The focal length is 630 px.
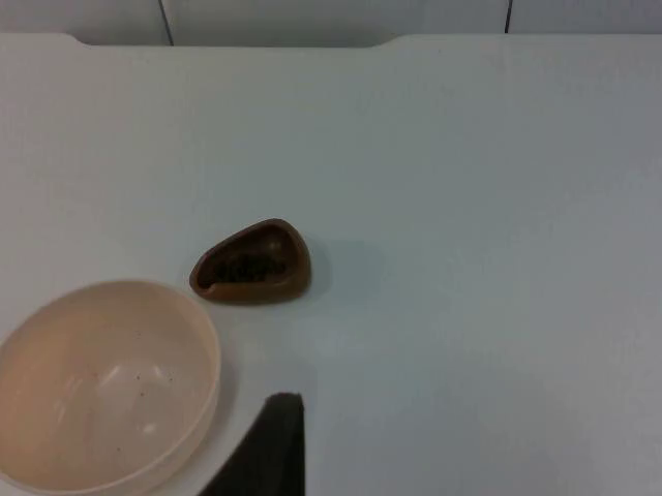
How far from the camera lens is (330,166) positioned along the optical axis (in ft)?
1.939

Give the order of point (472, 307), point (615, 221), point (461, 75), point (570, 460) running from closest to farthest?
point (570, 460) < point (472, 307) < point (615, 221) < point (461, 75)

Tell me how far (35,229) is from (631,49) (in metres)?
0.627

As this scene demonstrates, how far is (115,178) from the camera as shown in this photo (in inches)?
23.68

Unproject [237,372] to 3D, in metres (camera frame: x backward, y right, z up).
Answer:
(-0.451, -0.066, -0.076)

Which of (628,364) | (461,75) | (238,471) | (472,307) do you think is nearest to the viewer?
(238,471)

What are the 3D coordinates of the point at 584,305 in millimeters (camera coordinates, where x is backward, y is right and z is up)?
(-468, 188, -29)

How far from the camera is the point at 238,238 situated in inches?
19.96

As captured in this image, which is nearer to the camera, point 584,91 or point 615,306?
point 615,306

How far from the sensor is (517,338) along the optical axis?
0.454 metres

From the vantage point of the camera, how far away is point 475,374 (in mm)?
437

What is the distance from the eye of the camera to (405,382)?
436mm

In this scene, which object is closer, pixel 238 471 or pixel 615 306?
pixel 238 471

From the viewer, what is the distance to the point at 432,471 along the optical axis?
1.294 feet

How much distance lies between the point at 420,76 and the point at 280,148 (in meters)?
0.179

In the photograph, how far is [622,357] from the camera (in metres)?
0.437

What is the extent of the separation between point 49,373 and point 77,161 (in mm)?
268

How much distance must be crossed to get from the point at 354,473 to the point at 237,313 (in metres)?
0.156

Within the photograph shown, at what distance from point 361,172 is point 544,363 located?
243mm

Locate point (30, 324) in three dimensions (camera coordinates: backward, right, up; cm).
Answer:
(-41.9, -19.7, -3.9)

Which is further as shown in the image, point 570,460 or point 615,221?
point 615,221

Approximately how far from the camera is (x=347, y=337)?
0.464 meters

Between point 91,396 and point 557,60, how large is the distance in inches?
22.20
